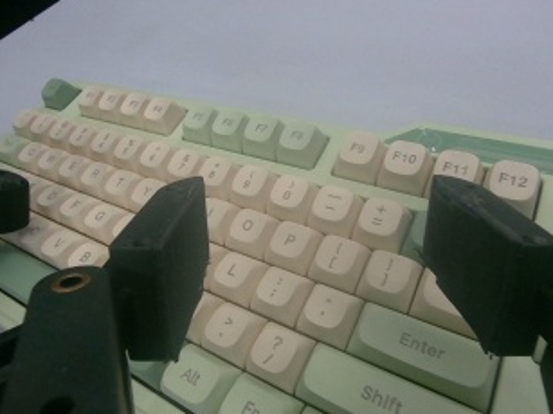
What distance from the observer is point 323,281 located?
0.448ft

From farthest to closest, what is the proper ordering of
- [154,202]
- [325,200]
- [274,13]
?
[274,13]
[325,200]
[154,202]

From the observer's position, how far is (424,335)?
4.50 inches

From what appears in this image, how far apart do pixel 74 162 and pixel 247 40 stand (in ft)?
0.570

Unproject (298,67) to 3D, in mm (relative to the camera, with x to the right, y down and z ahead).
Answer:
(15, -98, 273)

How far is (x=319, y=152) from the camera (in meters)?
0.172

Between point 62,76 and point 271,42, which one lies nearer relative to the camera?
point 271,42

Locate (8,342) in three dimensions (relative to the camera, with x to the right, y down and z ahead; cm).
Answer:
(-4.6, 2.3, 6.8)

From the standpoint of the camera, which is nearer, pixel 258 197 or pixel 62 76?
pixel 258 197

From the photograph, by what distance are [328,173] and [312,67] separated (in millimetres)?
133

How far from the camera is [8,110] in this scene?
334 millimetres

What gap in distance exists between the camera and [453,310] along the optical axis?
116 millimetres

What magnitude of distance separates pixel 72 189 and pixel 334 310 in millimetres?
154

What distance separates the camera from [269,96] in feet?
0.854

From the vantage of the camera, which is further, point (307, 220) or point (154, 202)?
point (307, 220)

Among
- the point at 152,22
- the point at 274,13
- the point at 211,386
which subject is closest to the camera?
the point at 211,386

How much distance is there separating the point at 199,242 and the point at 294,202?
0.066 metres

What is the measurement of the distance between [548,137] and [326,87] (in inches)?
5.04

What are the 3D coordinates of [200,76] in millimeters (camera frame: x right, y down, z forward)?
(-57, -98, 297)

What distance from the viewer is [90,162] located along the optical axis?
0.206 meters

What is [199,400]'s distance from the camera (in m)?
0.120

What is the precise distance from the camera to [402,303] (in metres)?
0.123
